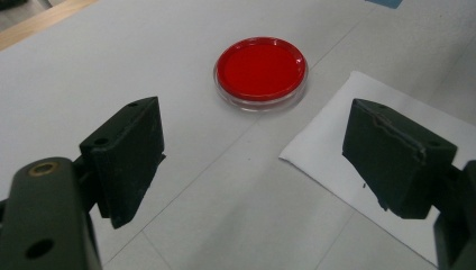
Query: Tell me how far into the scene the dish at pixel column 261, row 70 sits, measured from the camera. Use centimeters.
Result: 20.7 cm or so.
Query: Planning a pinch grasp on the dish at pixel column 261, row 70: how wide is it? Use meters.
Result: Around 0.076 m across.
